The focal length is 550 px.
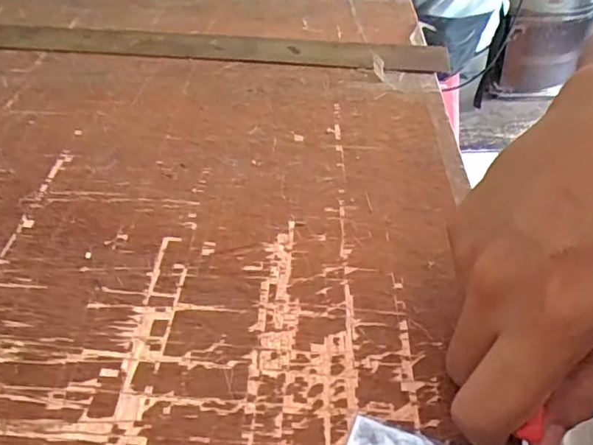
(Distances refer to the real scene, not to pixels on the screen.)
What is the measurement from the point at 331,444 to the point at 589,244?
0.395 ft

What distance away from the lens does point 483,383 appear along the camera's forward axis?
7.54 inches

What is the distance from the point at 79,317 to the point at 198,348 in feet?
0.201

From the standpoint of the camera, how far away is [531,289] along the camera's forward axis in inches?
7.27

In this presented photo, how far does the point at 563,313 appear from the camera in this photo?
0.178 meters

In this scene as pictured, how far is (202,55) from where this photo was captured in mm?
475

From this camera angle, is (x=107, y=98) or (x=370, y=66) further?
(x=370, y=66)

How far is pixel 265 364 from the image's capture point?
0.242 meters

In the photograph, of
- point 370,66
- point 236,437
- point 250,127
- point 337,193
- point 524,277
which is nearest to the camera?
point 524,277

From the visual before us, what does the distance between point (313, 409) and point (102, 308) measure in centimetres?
11.3

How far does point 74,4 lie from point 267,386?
49.6cm

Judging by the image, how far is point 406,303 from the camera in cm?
26.9

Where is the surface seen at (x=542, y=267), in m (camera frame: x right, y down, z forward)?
(0.083, 0.015, 0.185)

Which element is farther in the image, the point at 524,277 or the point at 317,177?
the point at 317,177

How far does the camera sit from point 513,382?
0.601ft

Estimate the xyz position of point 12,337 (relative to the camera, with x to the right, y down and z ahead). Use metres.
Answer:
(-0.129, 0.053, 0.250)

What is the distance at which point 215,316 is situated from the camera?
0.261 meters

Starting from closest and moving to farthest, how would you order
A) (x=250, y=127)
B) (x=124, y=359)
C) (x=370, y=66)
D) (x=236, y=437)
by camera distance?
(x=236, y=437), (x=124, y=359), (x=250, y=127), (x=370, y=66)

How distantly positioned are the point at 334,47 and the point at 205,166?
0.682 ft

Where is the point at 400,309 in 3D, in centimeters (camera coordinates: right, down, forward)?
(5.1, 4.2, 26.7)

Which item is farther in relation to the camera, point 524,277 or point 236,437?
point 236,437

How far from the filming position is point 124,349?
0.808ft

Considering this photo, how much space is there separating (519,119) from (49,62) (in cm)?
207.1
